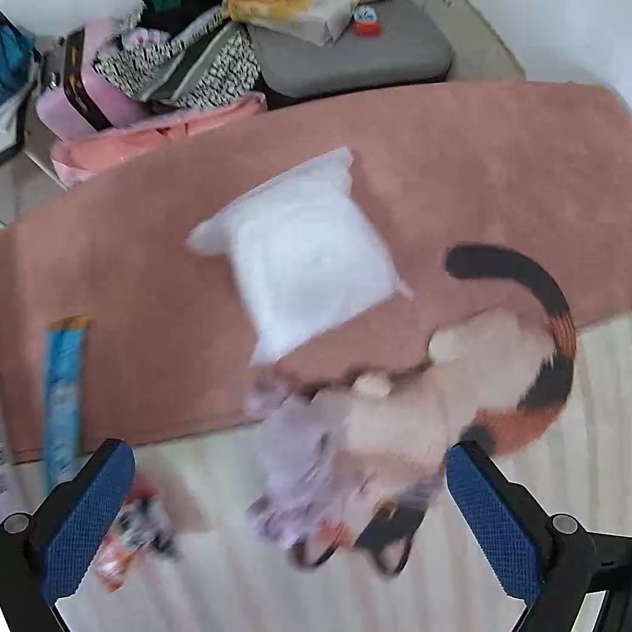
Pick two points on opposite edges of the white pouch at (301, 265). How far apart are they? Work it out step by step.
Real size ≈ 11.0 cm
Edges: (262, 184), (332, 329)
Size in the image = √((332 - 262)² + (329 - 184)²) = 161 px
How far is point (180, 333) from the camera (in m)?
0.288
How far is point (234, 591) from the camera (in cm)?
27.0
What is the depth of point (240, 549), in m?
0.272
